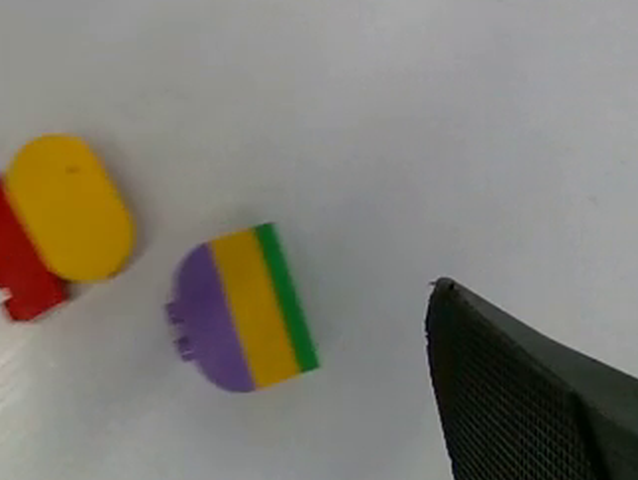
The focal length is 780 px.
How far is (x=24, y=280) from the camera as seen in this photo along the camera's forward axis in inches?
11.67

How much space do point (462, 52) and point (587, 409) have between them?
0.328m

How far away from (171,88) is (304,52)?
0.067m

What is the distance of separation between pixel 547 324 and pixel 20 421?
24.7 centimetres

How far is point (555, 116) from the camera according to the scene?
1.326ft

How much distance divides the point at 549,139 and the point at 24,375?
0.275 meters

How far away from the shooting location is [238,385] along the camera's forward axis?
315 mm

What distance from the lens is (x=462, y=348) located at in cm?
13.0

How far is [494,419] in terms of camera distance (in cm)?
11.5

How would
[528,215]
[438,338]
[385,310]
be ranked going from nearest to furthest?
1. [438,338]
2. [385,310]
3. [528,215]

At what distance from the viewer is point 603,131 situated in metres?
0.411

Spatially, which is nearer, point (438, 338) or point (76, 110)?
point (438, 338)

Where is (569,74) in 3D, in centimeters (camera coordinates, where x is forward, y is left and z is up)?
(40.9, -12.8, 8.5)

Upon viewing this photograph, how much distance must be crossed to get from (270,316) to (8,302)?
0.344ft

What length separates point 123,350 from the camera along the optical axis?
1.093ft

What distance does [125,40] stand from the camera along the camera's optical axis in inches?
13.72

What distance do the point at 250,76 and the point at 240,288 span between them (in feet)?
0.350

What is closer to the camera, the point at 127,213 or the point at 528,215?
the point at 127,213

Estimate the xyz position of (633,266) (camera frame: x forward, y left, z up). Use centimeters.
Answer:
(40.6, -15.5, -1.3)

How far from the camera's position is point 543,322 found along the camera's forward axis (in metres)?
0.389

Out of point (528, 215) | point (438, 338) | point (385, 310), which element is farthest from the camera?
point (528, 215)

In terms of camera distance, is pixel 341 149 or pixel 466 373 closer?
pixel 466 373

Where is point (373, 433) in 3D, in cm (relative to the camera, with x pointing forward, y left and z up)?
(35.9, -2.4, -8.7)
